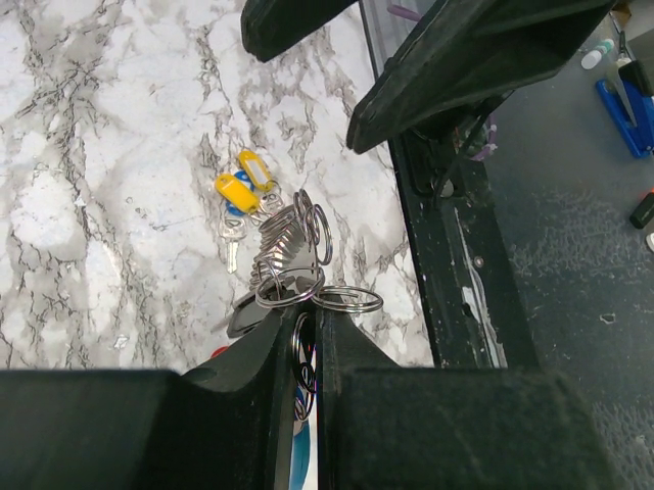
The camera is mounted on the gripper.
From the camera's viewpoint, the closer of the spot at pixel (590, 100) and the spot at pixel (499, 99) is the spot at pixel (499, 99).
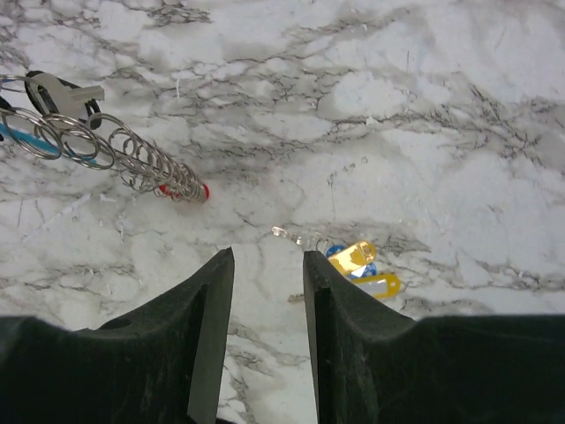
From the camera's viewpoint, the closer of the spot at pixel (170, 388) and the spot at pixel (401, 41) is the spot at pixel (170, 388).
